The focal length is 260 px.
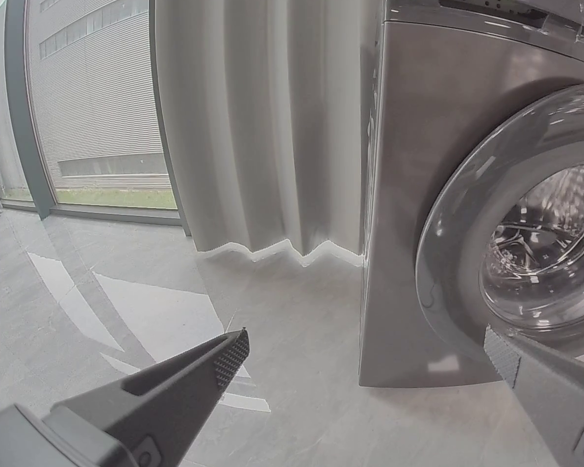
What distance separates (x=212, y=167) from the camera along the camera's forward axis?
95.5 centimetres

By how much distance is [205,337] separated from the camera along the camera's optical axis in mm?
785

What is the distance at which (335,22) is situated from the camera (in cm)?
58.6

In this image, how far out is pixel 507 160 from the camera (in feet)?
0.635

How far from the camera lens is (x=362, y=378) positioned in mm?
544

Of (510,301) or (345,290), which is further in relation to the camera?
(345,290)

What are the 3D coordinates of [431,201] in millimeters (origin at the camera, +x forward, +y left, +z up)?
(272, -164, 36)

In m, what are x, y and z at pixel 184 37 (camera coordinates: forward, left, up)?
(0.691, 0.392, 0.612)

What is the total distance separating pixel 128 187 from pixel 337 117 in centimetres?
126.5

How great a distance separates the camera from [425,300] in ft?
1.046

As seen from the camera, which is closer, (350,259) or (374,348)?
(374,348)

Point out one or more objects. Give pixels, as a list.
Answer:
- big window (87, 55)

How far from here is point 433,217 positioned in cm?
24.9

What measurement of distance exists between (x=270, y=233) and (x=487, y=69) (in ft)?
3.096

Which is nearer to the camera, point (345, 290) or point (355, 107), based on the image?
point (355, 107)

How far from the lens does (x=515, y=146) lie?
0.182 meters

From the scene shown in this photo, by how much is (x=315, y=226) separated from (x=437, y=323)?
669mm

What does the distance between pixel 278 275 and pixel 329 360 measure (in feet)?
1.289
